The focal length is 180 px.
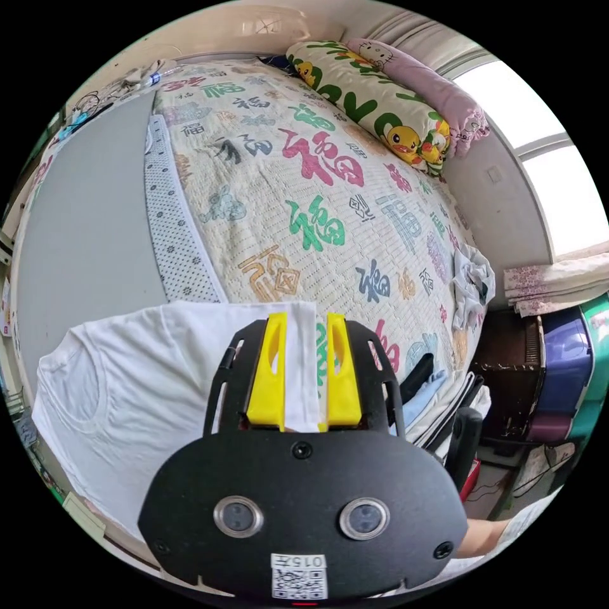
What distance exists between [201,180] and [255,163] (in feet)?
0.405

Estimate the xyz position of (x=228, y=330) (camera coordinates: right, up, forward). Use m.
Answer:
(-0.117, -0.029, 0.250)

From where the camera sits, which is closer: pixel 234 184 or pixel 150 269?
pixel 150 269

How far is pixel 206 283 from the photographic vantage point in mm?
245

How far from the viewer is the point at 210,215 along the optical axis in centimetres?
25.5

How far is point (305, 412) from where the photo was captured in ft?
0.933

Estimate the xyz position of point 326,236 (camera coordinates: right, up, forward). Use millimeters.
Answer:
(40, 151, 343)

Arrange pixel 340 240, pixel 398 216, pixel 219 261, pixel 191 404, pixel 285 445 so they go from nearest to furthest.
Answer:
pixel 285 445, pixel 191 404, pixel 219 261, pixel 340 240, pixel 398 216

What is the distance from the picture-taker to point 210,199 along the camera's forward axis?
0.257 m

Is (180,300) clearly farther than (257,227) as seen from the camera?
No

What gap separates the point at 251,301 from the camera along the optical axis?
10.73 inches

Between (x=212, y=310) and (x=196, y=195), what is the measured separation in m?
0.218

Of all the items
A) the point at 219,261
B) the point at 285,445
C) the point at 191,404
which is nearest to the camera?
the point at 285,445

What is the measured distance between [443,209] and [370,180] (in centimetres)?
63.7

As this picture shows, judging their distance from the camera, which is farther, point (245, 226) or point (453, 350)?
point (453, 350)

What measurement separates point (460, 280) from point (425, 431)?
2.002 ft

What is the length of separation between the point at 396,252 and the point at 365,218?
0.413 feet

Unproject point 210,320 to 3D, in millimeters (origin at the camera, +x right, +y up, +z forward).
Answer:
(-142, -14, 240)

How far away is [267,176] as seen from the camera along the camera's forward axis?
1.004 feet

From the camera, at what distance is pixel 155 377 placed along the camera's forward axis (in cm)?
18.1

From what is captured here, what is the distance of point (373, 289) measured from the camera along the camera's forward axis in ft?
1.235

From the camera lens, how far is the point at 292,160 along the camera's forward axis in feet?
1.109

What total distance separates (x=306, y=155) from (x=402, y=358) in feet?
1.880
